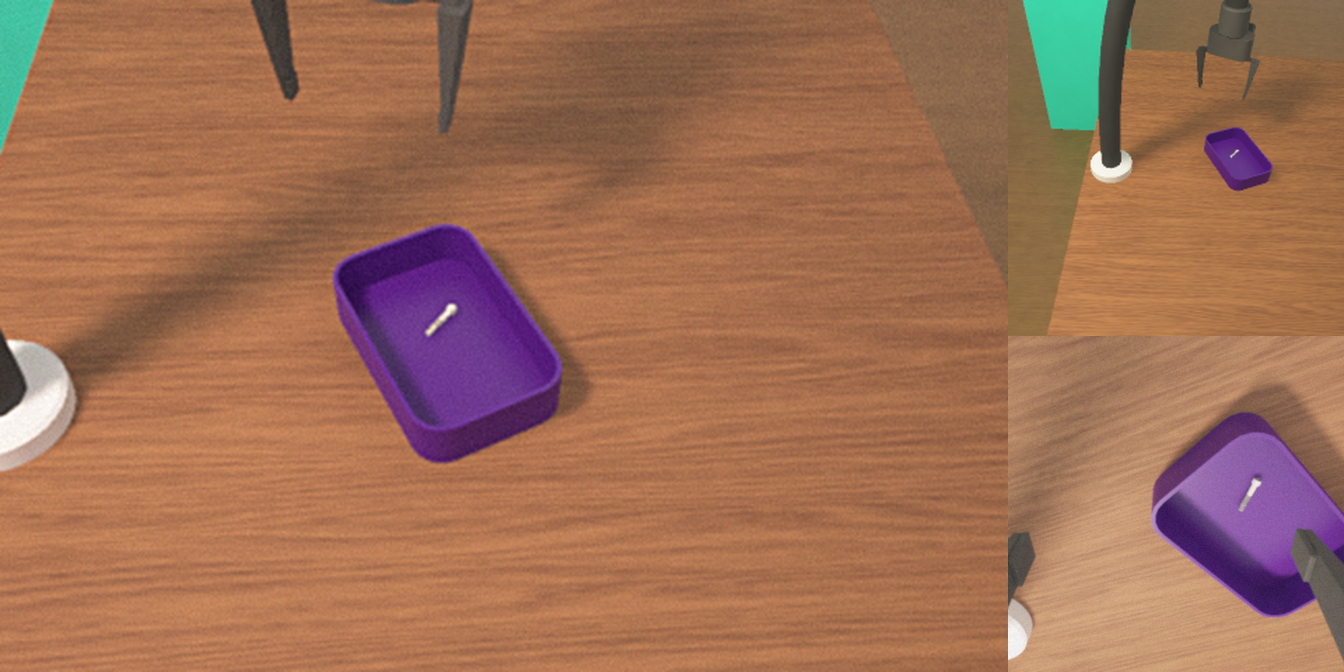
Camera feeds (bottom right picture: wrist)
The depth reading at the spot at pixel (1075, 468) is 0.25 metres.
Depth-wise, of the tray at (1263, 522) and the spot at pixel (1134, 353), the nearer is the spot at pixel (1134, 353).
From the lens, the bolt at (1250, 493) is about 0.26 metres away.
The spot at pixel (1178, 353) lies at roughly 0.21 metres from the camera.
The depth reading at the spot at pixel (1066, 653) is 0.38 metres.
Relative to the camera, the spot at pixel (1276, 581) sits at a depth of 0.32 metres.
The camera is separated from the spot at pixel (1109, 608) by 0.34 metres.
